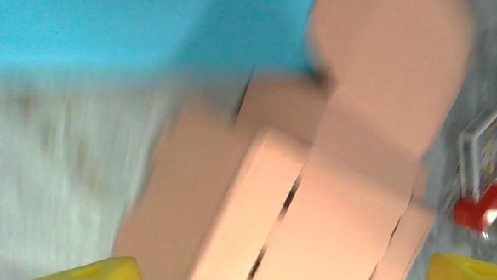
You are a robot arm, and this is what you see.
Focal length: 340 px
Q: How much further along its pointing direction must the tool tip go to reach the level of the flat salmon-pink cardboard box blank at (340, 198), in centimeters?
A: I'd say 11.9 centimeters.
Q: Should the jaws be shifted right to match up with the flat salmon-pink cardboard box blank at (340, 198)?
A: yes
